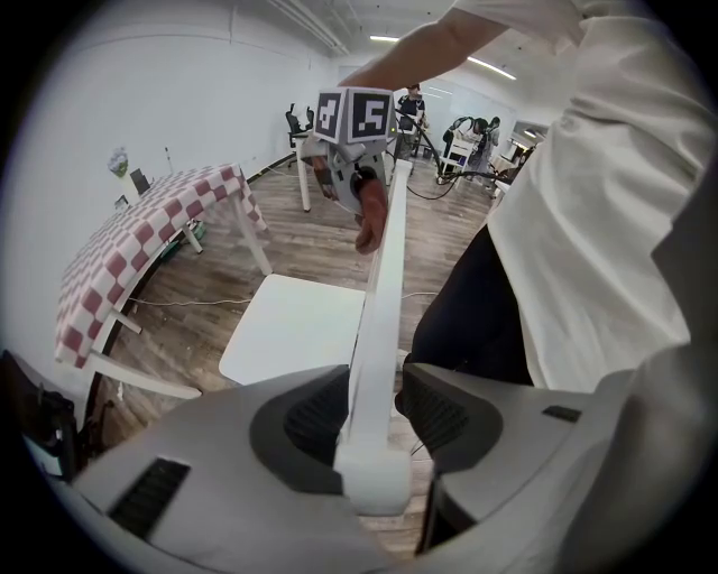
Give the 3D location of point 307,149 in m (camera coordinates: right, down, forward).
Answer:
(-0.082, -0.175, 0.181)

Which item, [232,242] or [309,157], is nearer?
[309,157]

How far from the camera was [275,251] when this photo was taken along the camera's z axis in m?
1.154

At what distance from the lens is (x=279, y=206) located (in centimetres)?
153.0

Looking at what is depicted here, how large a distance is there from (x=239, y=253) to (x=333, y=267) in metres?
0.699

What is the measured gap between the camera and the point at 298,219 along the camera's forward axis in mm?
1429

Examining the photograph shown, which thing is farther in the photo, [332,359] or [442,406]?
[332,359]

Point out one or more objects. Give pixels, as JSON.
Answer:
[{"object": "red checkered cloth", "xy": [147, 223]}]

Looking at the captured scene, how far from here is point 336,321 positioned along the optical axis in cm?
50.7

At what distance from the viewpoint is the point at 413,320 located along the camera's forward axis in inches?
37.04

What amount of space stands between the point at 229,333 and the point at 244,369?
518 mm

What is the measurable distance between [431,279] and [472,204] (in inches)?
73.39

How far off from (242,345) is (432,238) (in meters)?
1.535

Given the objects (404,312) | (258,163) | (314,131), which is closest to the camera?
(314,131)

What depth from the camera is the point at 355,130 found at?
0.142m

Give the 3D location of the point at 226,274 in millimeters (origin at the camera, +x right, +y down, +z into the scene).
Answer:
(-942, -52, 910)

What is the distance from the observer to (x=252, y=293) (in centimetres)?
86.1

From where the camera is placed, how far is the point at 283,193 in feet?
5.617
